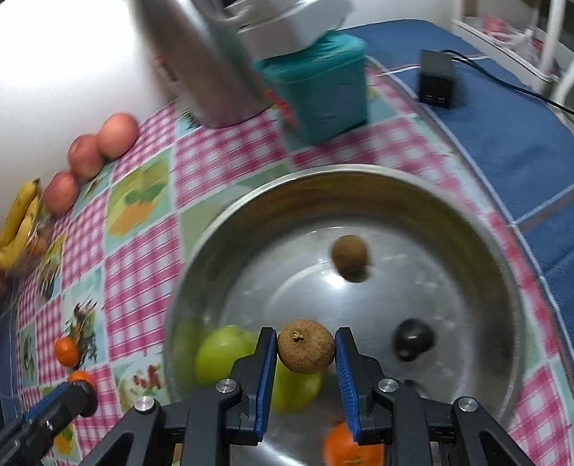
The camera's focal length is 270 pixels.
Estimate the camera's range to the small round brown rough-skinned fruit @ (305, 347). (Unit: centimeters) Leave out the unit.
10.4
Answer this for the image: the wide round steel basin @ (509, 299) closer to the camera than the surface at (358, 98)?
yes
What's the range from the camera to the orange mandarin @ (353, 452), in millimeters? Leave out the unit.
101
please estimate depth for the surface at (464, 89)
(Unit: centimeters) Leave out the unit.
22.2
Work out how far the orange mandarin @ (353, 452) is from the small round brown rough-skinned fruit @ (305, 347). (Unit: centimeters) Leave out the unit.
7.0
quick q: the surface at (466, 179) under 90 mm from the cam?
no
